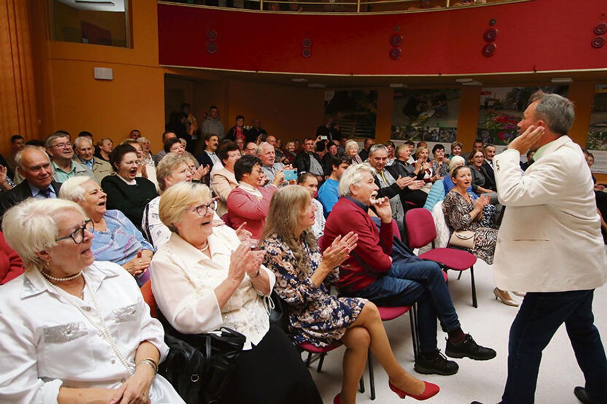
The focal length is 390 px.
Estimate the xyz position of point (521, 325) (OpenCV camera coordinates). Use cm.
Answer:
(108, 62, 192)

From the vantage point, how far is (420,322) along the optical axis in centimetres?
254

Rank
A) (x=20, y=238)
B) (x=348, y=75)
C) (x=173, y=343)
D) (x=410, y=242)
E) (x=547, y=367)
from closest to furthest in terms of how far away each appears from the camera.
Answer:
(x=20, y=238) < (x=173, y=343) < (x=547, y=367) < (x=410, y=242) < (x=348, y=75)

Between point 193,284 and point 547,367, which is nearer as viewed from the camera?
point 193,284

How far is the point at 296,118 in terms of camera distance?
12.3 meters

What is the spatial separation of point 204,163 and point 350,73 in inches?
171

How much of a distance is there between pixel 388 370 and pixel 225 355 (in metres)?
1.00

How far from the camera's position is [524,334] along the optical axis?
190 cm

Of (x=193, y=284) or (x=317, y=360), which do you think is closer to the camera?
(x=193, y=284)

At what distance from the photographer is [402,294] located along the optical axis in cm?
248

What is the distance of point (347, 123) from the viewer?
1202cm

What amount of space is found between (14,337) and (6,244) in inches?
38.9

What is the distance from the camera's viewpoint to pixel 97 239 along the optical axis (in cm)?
224

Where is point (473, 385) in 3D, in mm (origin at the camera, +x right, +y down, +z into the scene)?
(1070, 1154, 2426)

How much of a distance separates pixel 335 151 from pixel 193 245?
616cm

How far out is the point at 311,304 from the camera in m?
2.11

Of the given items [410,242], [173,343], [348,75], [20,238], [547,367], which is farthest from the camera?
[348,75]

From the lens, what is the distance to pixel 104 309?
4.73ft

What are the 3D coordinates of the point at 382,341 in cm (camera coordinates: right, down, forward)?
(44, 77, 214)

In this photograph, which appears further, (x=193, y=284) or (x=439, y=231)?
(x=439, y=231)

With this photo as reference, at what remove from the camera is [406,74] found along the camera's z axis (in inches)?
323

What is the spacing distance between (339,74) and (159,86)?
3.95 meters

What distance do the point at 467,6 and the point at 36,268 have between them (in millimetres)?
8505
